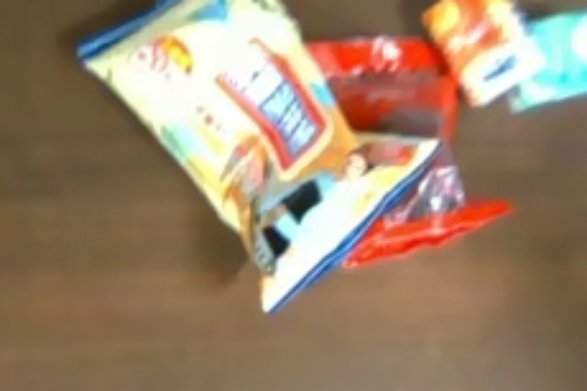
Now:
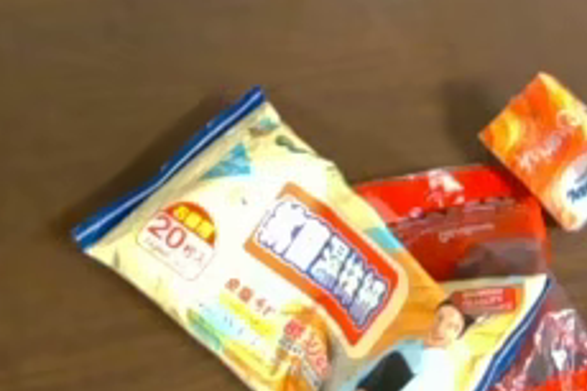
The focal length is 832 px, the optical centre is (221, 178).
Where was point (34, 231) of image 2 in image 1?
[45, 40]
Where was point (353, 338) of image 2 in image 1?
[285, 165]
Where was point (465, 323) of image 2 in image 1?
[367, 168]
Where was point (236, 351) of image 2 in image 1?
[194, 161]
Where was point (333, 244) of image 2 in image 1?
[283, 89]
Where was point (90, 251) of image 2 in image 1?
[89, 64]
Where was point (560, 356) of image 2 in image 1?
[436, 201]
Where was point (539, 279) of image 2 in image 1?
[432, 143]
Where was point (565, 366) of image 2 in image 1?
[439, 209]
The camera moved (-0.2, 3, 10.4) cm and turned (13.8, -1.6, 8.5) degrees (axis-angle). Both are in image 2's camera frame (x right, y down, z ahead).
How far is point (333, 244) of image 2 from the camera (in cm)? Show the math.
Match in image 1: (283, 89)
Lens distortion: small
Without the rotation = (283, 89) rotated by (-13.8, 1.6, -8.5) degrees = (308, 280)
Disparity in y = 280 - 244 = 36 px
Pixels from centre = 280 - 178 = 102 px
Depth = (focal length * move down - pixels from centre * move ahead) / disparity = (832 * 3 - 102 * 10.4) / 36 = (2496 - 1060.8) / 36 = 1435.2 / 36 = 39.9 cm
